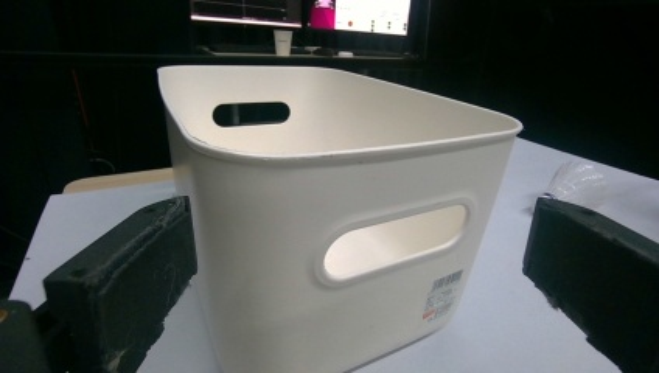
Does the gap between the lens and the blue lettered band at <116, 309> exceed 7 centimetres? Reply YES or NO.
I can't tell, because I don't see any blue lettered band.
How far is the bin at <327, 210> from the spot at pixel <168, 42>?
Around 132 centimetres.
